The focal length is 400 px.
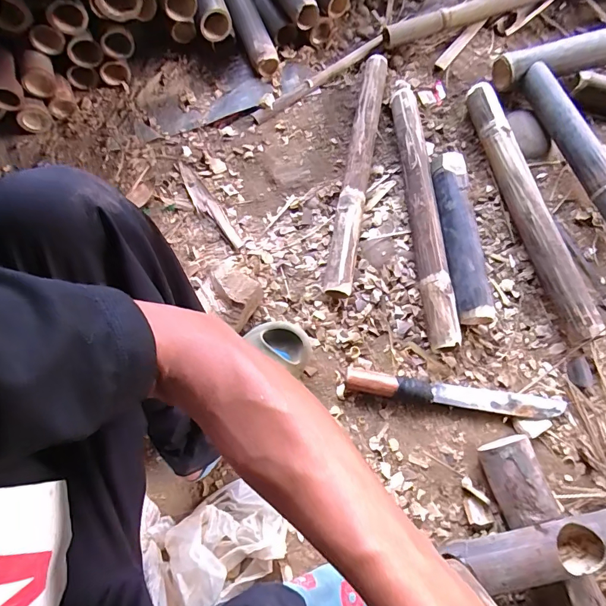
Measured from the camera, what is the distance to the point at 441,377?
66.2 cm

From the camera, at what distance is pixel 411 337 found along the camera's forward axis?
685 mm

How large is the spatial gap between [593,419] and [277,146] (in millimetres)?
747

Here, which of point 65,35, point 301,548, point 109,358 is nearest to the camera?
point 109,358

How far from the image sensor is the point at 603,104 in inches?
33.57

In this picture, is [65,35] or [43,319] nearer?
[43,319]

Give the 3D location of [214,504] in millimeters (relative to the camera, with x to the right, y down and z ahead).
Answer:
(-133, 301, 604)

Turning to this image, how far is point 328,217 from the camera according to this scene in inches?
30.83

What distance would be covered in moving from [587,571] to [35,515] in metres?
0.598

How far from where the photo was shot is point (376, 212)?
77.0cm

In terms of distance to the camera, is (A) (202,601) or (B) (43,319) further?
(A) (202,601)

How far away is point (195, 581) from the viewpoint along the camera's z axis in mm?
517

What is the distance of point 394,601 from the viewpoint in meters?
0.189

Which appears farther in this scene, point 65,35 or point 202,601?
point 65,35

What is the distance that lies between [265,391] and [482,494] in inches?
19.89

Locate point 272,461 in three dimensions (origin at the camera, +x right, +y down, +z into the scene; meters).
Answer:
(-0.017, 0.089, 0.225)

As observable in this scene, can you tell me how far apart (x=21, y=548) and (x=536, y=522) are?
0.584m

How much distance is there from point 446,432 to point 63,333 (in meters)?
0.587

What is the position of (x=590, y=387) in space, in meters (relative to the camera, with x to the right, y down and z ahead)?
(0.461, 0.135, 0.648)

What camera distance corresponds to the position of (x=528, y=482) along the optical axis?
0.550 metres

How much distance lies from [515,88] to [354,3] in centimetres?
44.1

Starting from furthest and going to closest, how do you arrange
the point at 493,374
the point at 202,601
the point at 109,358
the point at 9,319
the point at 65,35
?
the point at 65,35, the point at 493,374, the point at 202,601, the point at 109,358, the point at 9,319

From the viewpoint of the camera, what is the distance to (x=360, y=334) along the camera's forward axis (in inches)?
27.19
